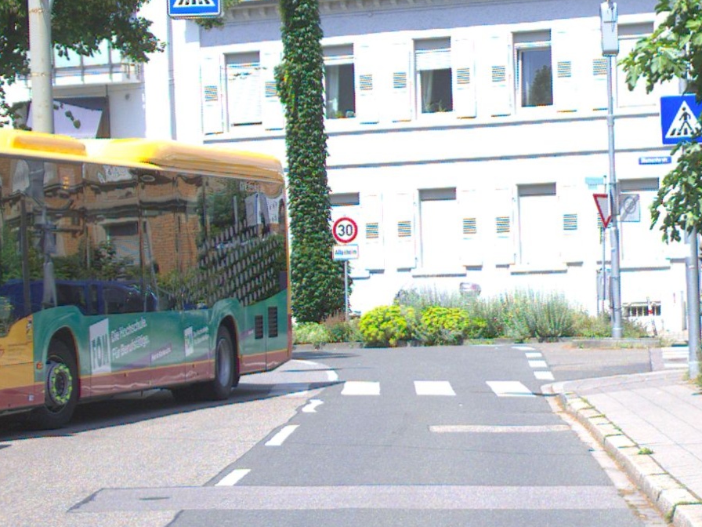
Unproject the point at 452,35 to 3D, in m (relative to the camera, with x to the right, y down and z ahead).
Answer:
(2.44, -5.44, 64.69)

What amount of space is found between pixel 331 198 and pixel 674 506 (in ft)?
140

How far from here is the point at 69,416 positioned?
27594mm

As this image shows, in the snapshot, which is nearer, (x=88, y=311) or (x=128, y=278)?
(x=88, y=311)

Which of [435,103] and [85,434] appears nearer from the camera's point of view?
[85,434]

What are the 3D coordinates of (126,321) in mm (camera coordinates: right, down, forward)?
(-2395, 615, 28834)

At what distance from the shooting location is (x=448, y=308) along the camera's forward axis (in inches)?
2252

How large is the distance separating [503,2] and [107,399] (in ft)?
122

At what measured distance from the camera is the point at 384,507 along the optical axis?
57.9 feet

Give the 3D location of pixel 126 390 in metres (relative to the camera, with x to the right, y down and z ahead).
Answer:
(-2.40, 1.35, 28.78)

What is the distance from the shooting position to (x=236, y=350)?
32918 millimetres

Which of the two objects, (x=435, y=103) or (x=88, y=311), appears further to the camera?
(x=435, y=103)

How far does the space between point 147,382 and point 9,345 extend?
13.2 ft

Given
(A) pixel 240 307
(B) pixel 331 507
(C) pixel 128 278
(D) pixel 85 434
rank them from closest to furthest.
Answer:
1. (B) pixel 331 507
2. (D) pixel 85 434
3. (C) pixel 128 278
4. (A) pixel 240 307

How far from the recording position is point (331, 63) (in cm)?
6036

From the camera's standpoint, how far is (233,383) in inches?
1306

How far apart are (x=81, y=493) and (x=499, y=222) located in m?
45.3

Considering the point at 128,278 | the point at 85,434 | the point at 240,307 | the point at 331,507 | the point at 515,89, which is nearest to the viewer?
the point at 331,507

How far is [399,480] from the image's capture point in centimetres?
1978

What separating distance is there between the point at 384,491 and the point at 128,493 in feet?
6.02

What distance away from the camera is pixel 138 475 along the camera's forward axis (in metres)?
20.8

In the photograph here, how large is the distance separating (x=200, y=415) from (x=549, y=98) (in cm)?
3567

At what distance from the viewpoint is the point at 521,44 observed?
2511 inches
